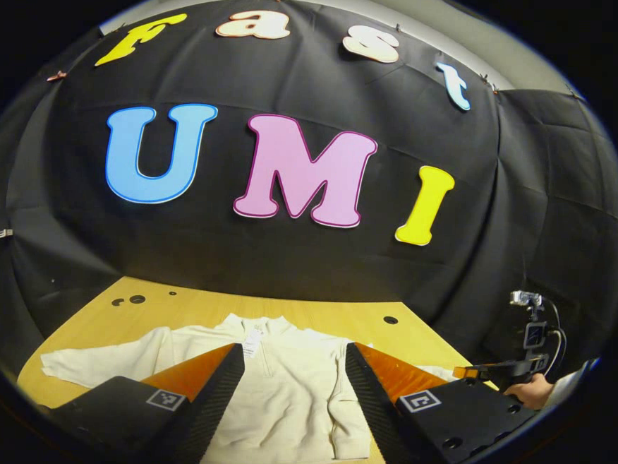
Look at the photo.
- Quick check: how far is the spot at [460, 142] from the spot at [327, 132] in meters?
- About 0.497m
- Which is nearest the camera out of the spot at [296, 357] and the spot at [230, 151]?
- The spot at [296, 357]
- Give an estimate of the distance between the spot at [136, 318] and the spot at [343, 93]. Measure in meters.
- About 0.901m
